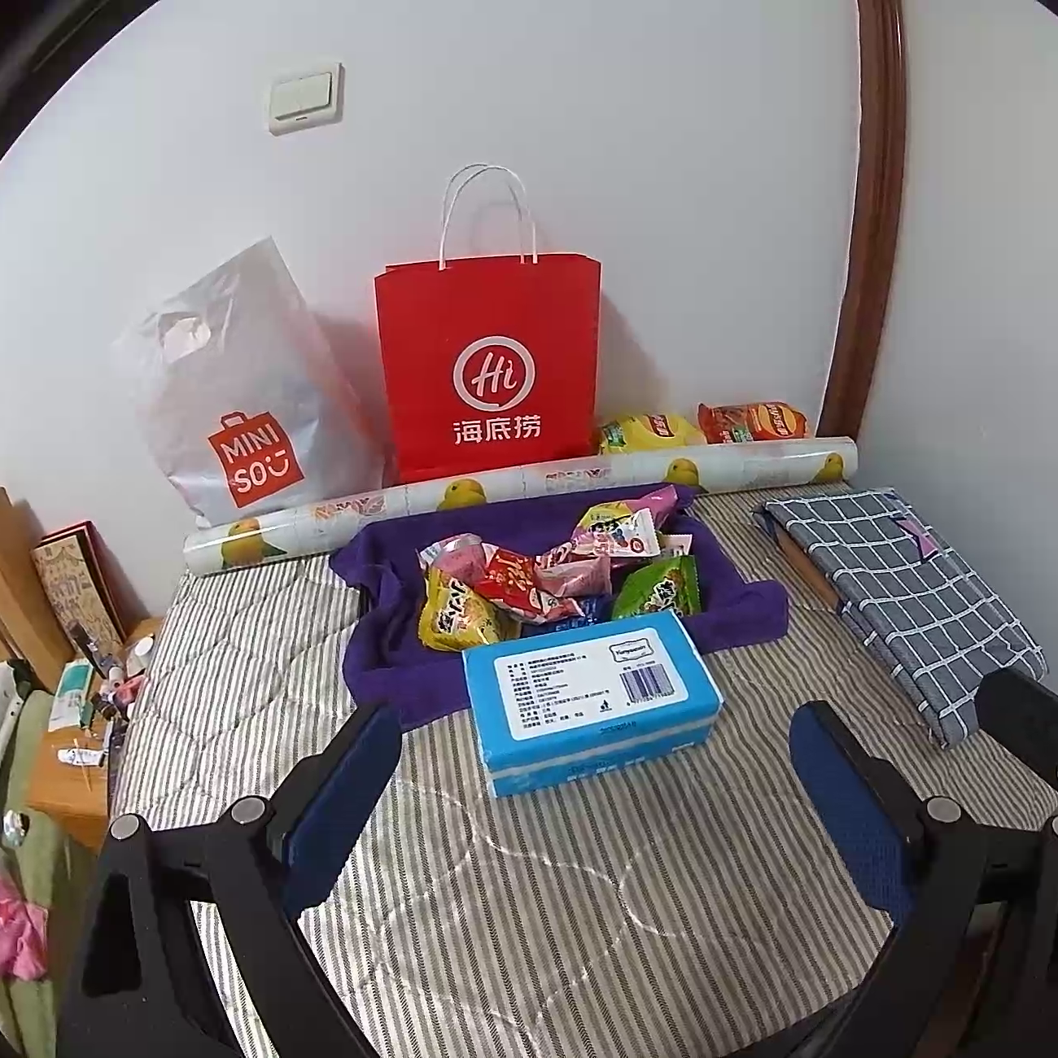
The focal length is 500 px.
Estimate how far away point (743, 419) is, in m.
0.686
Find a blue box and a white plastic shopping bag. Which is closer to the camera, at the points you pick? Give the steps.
Blue box: pixel (588, 701), depth ≈ 30.4 cm
White plastic shopping bag: pixel (238, 391), depth ≈ 36.5 cm
Compare the depths: 30.4 < 36.5
Answer: blue box
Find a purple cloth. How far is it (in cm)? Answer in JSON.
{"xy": [385, 644], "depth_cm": 38.1}
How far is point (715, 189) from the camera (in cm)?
52.3
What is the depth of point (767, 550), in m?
0.539
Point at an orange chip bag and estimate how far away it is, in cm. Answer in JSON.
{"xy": [755, 421], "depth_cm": 68.8}
